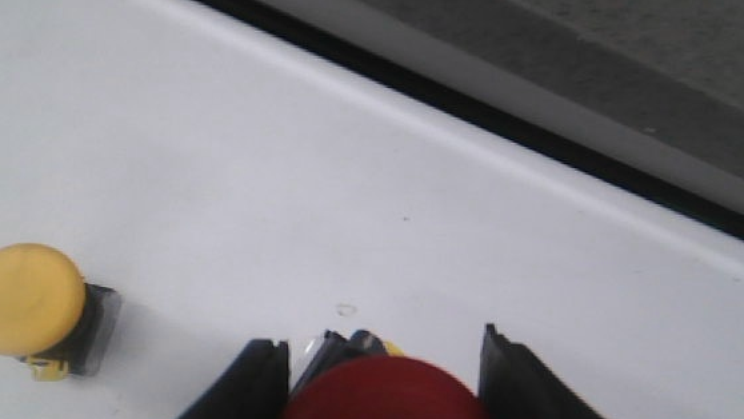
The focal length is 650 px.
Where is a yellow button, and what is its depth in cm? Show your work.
Location: (23, 298)
Opposite edges: (22, 244), (22, 355)
Size in pixels = 355 - 244 = 111 px
True size ≈ 3.6 cm
Depth = focal length * true size / size in pixels = 650 * 3.6 / 111 = 21.1 cm
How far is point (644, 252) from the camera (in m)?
0.341
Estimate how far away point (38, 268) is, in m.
0.217
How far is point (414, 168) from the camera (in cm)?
33.1
